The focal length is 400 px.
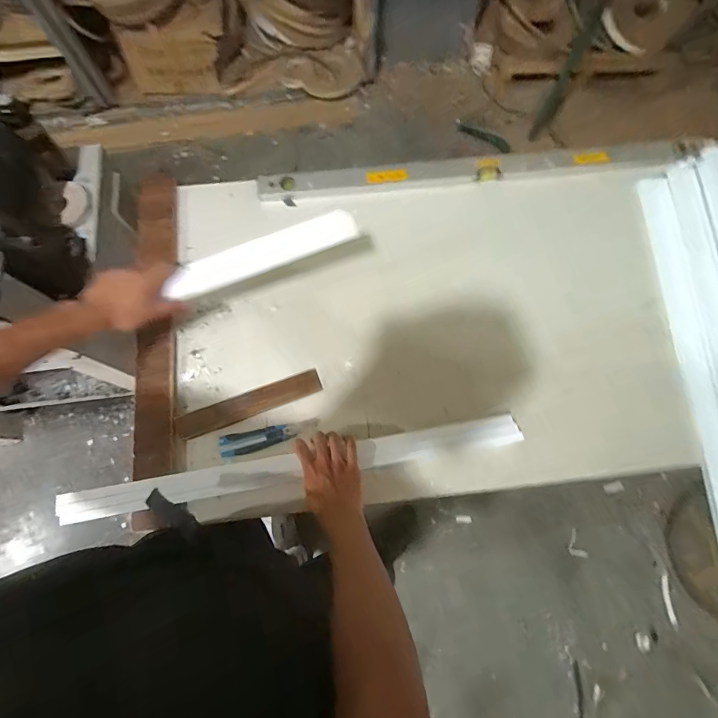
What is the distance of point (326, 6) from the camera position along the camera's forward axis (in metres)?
1.85

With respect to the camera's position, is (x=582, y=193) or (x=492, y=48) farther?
(x=492, y=48)

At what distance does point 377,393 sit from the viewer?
2.545ft

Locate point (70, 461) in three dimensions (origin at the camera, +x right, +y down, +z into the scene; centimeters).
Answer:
(-107.7, 38.4, 149.4)

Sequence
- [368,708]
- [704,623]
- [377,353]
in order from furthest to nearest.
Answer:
[704,623] > [377,353] > [368,708]

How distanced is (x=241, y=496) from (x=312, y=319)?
358mm

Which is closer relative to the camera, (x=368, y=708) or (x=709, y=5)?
(x=368, y=708)

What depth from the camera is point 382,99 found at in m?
1.90

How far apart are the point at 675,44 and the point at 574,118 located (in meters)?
0.47

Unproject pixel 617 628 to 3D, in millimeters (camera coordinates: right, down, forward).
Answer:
(887, 927, 1377)

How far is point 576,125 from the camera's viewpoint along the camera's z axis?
6.856 feet

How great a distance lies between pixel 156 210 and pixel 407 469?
2.375 ft

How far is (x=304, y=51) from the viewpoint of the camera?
1890 millimetres

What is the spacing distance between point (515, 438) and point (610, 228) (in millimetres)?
531

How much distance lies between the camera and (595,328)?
81.9cm

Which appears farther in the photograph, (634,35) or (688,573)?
(634,35)

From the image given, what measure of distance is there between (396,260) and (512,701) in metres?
1.49

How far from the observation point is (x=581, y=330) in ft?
2.69

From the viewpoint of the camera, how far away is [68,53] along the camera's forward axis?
1.70m

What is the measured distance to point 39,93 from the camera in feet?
6.05

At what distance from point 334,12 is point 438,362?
1.96 metres

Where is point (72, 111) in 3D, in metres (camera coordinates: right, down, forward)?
(-1.345, -1.165, 1.883)

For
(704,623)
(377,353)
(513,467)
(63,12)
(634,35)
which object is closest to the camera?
(513,467)
